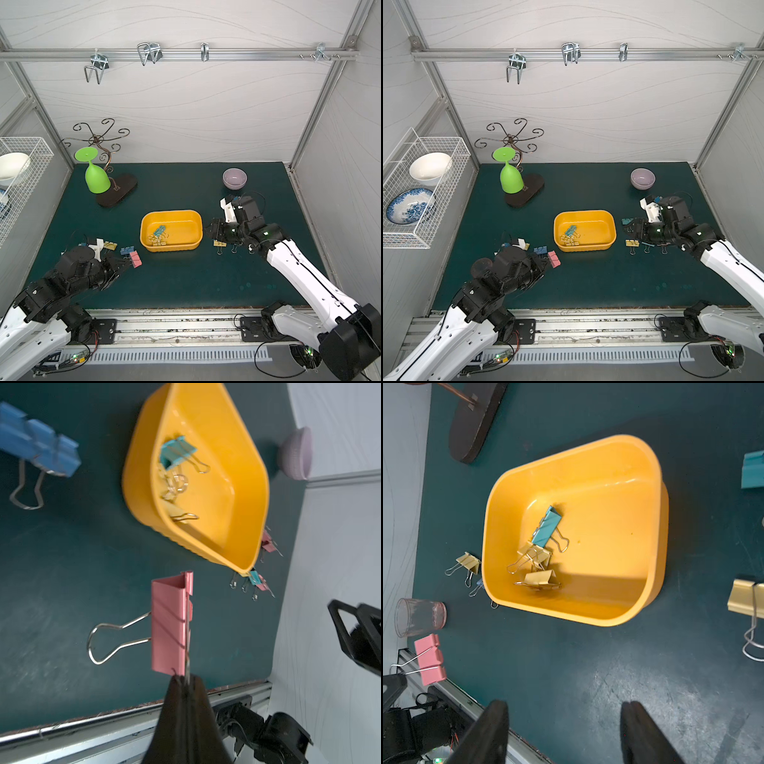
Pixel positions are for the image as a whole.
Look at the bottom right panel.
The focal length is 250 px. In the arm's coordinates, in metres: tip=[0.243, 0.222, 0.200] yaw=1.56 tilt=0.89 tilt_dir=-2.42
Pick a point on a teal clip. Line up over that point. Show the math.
Teal clip: pixel (546, 526)
Where the gripper would land: (684, 656)
Gap right in the image ≈ -0.159 m
Gap up in the image ≈ 0.147 m
Image right, in the arm's axes = (cos(yaw), sin(yaw)) = (cos(1.56), sin(1.56)) = (0.011, 1.000)
Image up, in the arm's axes = (-sin(yaw), cos(yaw)) = (-1.000, 0.011)
Move = gap right × image right + gap up × image up = -0.159 × (0.011, 1.000) + 0.147 × (-1.000, 0.011) = (-0.149, -0.157) m
New position = tip + move = (0.243, 0.222) + (-0.149, -0.157) = (0.094, 0.065) m
Length of the move = √((-0.149)² + (-0.157)²) = 0.216 m
Lined up before moving (within 0.02 m)? 0.216 ≥ 0.02, so no
